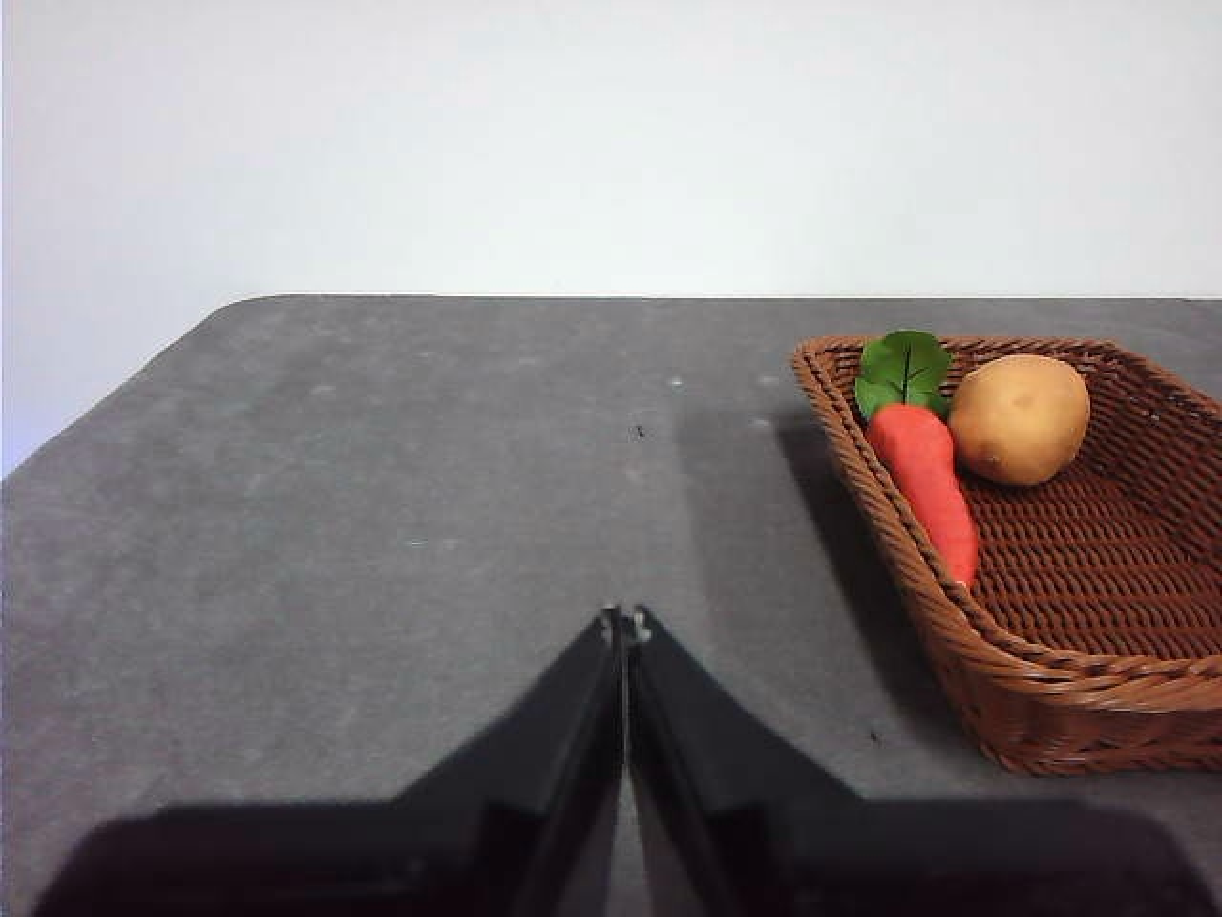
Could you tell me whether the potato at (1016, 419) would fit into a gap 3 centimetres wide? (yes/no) no
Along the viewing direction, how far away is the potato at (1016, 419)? about 41.2 centimetres
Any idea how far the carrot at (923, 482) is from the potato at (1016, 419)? about 6.6 centimetres
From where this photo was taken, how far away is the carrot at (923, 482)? about 38.6 centimetres
